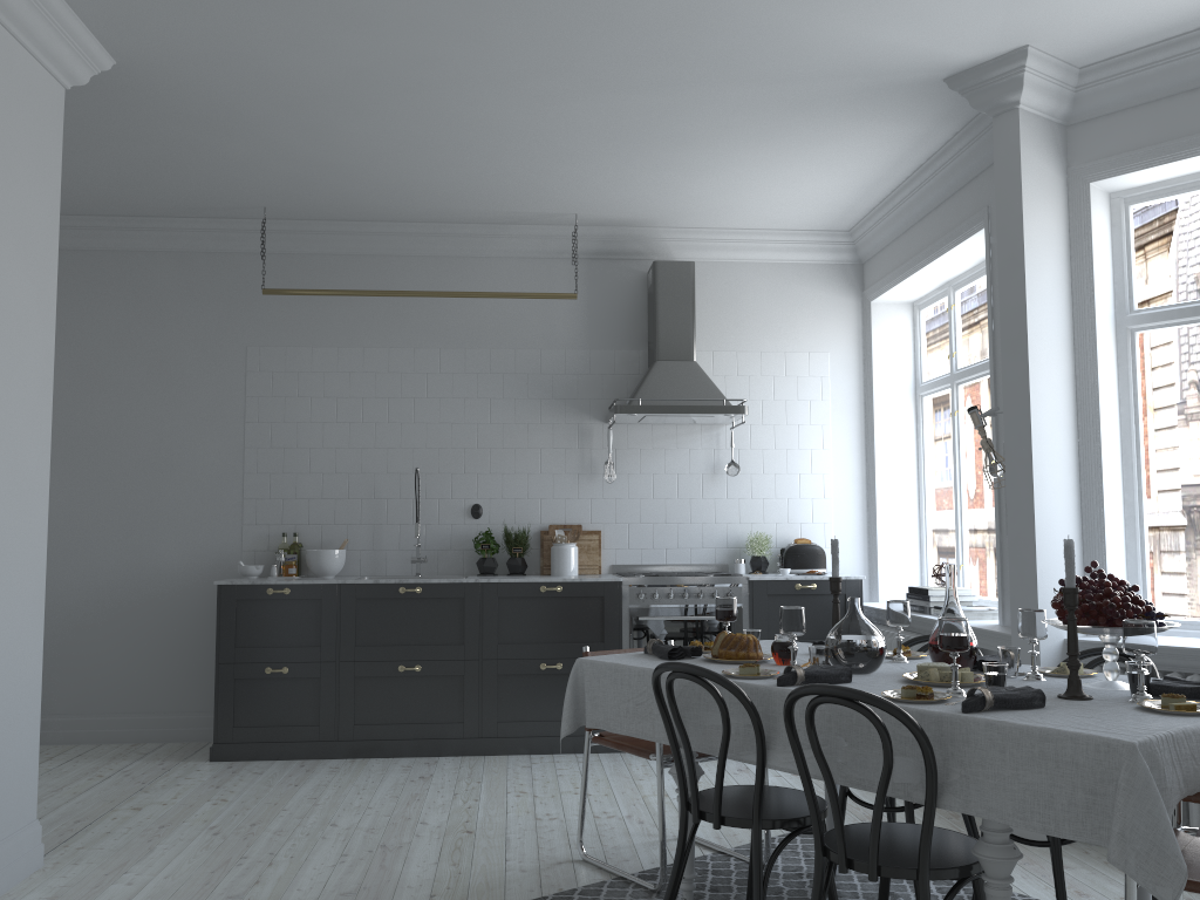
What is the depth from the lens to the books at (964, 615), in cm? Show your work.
Edges: (939, 615), (997, 614)
Actual size across the line of sight ~ 31.9 cm
Size in the image = sqrt((997 - 939)**2 + (615 - 614)**2) = 58 px
Focal length ~ 1040 px
Distance = focal length * actual size / size in the image = 1040 * 31.9 / 58 = 572.0 cm
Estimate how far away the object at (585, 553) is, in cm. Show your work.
Edges: (540, 550), (601, 550)
Actual size across the line of sight ~ 40.7 cm
Size in the image = 601 - 540 = 61 px
Distance = focal length * actual size / size in the image = 1040 * 40.7 / 61 = 693.9 cm
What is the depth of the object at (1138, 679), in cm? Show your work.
Edges: (1136, 660), (1142, 699)
Actual size across the line of sight ~ 11.0 cm
Size in the image = sqrt((1142 - 1136)**2 + (699 - 660)**2) = 39 px
Distance = focal length * actual size / size in the image = 1040 * 11.0 / 39 = 293.3 cm
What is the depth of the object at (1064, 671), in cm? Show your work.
Edges: (1047, 670), (1097, 674)
Actual size across the line of sight ~ 16.1 cm
Size in the image = sqrt((1097 - 1047)**2 + (674 - 670)**2) = 50 px
Distance = focal length * actual size / size in the image = 1040 * 16.1 / 50 = 334.9 cm
